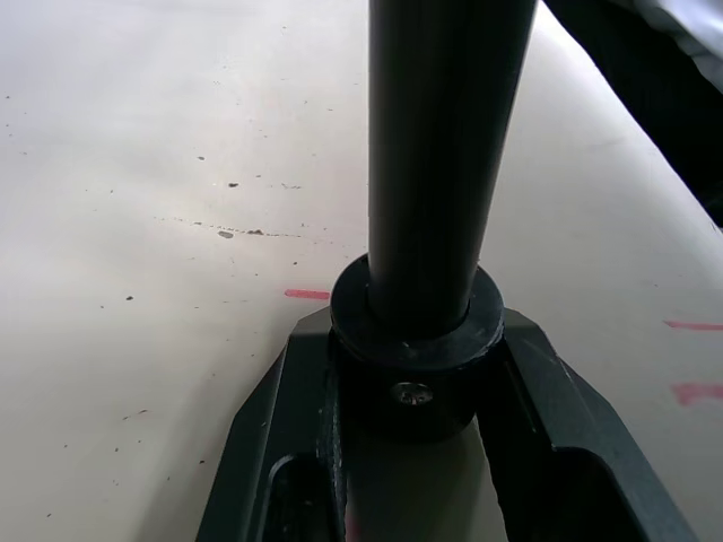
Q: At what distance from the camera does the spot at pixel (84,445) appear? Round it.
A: 9 centimetres
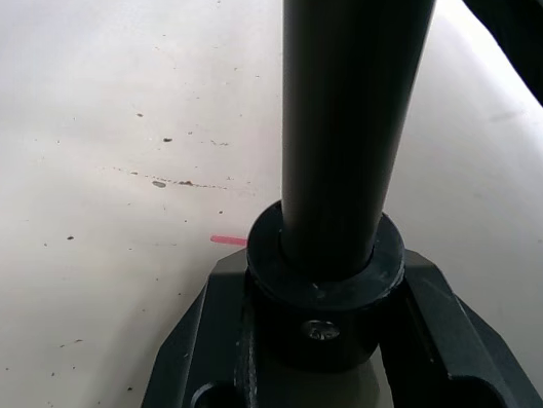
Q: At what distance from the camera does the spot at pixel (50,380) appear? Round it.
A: 8 centimetres
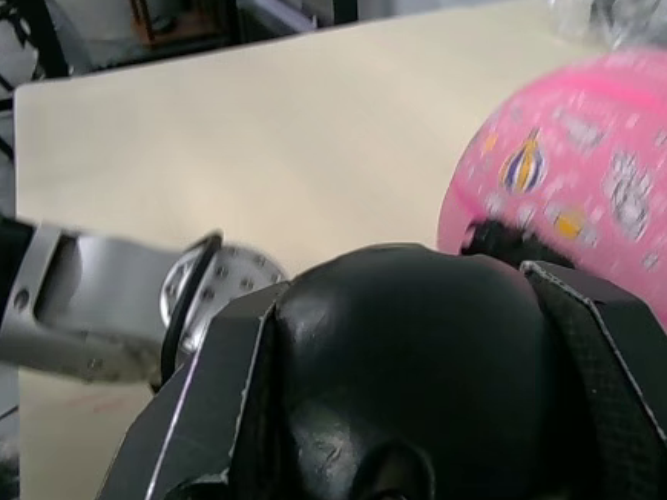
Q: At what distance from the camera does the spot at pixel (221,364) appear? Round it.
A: 7 centimetres
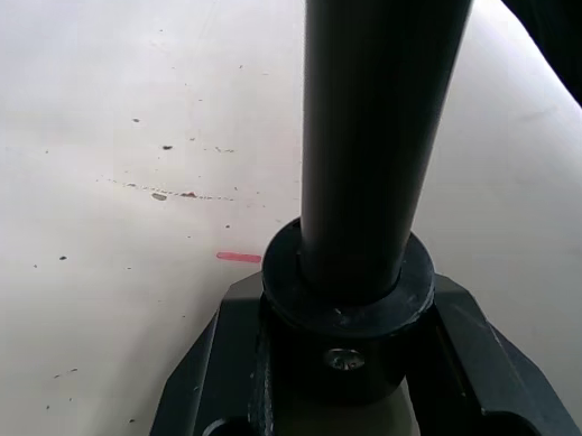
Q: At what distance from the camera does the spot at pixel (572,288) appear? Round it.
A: 11 centimetres
